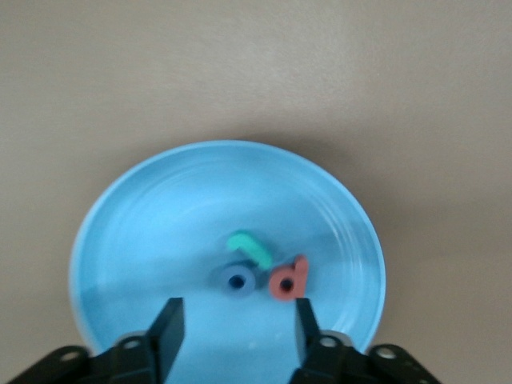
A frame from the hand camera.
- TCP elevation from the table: 49 millimeters
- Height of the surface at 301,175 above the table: 17 millimeters
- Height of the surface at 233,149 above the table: 19 millimeters
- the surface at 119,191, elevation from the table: 16 millimeters
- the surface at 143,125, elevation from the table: 0 millimeters
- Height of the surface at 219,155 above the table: 16 millimeters
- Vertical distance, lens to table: 193 millimeters
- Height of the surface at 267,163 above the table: 15 millimeters
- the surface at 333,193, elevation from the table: 21 millimeters
